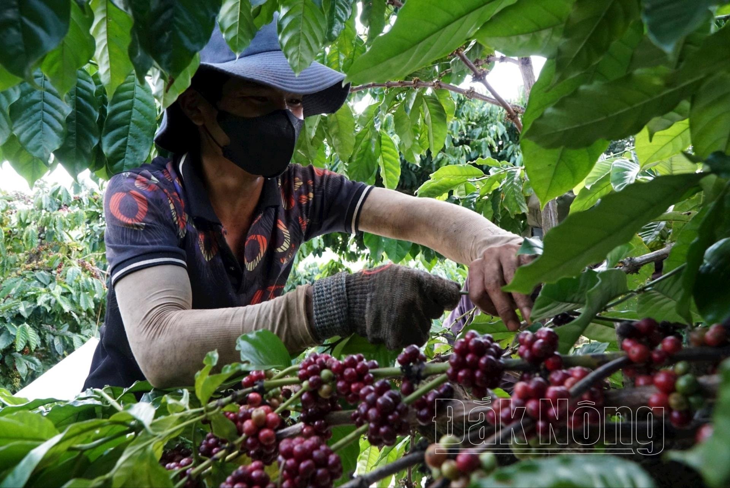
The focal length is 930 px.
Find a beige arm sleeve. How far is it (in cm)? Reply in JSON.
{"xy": [196, 330], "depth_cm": 112.2}
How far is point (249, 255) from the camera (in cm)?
144.2
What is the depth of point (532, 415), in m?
0.679
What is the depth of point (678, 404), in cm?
66.3
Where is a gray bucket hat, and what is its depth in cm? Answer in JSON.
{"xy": [258, 72], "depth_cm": 135.1}
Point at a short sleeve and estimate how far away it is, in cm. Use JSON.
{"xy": [142, 223], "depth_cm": 126.4}
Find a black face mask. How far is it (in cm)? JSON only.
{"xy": [260, 141], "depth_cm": 142.9}
